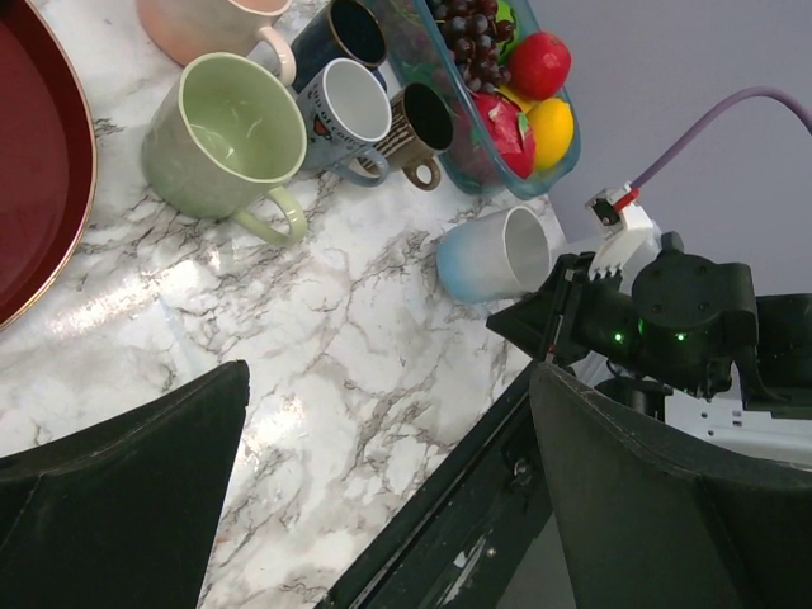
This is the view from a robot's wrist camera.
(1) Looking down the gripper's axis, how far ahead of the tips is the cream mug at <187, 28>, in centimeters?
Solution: Approximately 30.2 centimeters.
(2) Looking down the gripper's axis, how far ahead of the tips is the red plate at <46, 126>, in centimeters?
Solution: Approximately 20.8 centimeters.
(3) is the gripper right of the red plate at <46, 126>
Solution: Yes.
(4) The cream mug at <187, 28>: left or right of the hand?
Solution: That's left.
